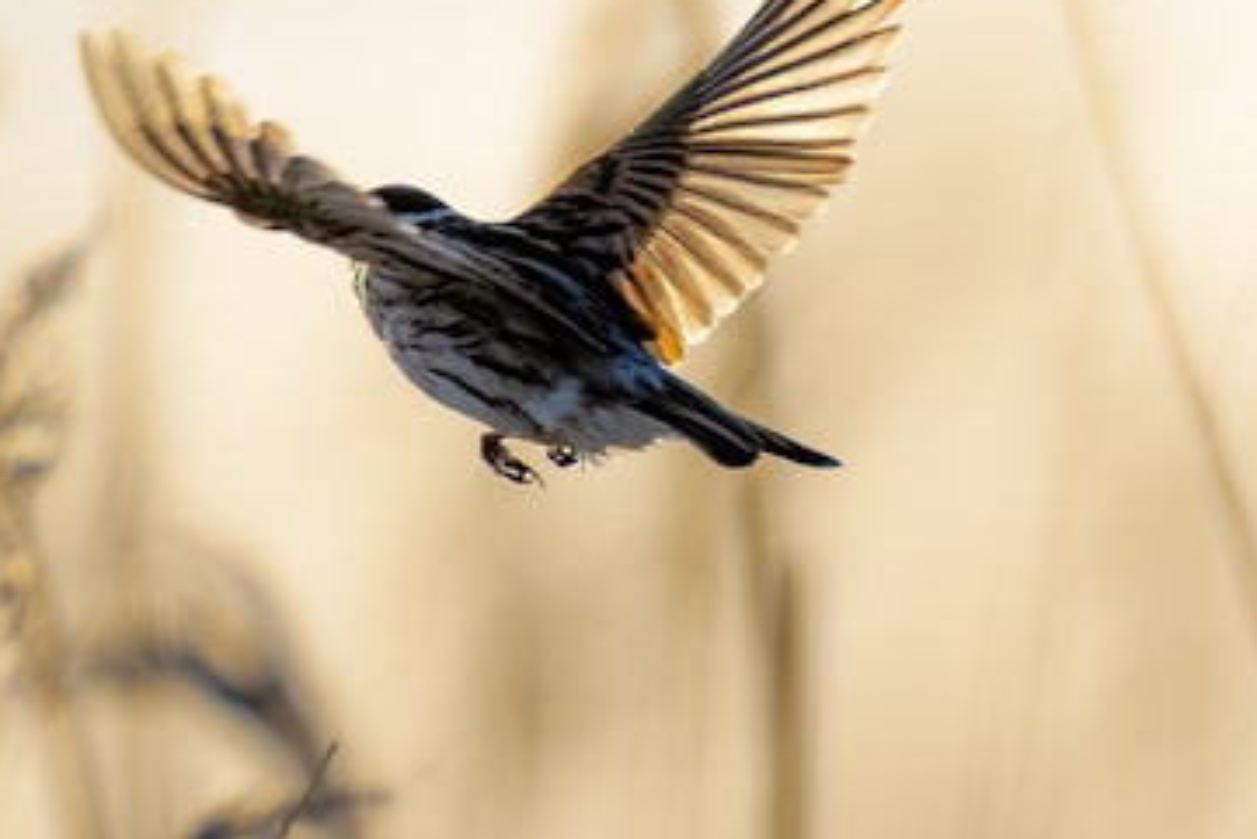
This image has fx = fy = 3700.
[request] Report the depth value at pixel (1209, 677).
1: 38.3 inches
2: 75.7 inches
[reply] 1
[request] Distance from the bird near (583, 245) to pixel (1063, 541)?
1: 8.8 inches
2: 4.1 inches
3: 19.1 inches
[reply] 1
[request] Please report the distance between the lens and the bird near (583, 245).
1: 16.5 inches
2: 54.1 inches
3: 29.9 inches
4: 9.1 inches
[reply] 3
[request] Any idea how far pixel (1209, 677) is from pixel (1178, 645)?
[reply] 0.5 inches
